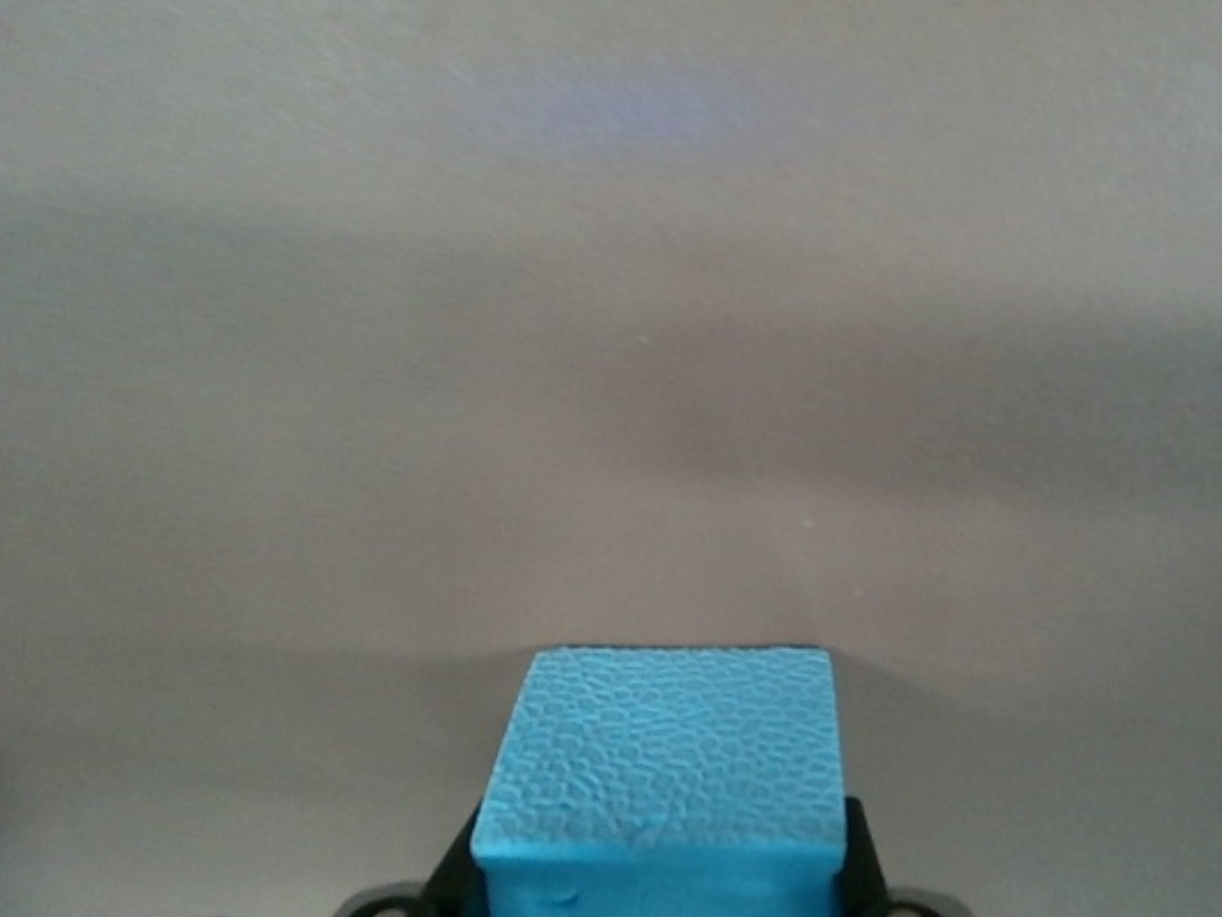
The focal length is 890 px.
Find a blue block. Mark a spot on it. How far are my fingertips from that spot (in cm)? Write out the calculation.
Where the fingertips would meet: pixel (676, 842), depth ≈ 16.4 cm
Blue block: pixel (661, 831), depth ≈ 13.1 cm
Forward = object depth - fingertip depth = 13.1 - 16.4 = -3.3 cm
Right of the fingertips ≈ 0.0 cm
Down from the fingertips ≈ -1.4 cm
Straight-line distance = sqrt(forward^2 + right^2 + down^2) = sqrt((-3.3)^2 + 0.0^2 + (-1.4)^2) = 3.6 cm
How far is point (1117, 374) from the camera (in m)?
0.160
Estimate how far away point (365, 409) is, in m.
0.162
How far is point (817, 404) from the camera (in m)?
0.162
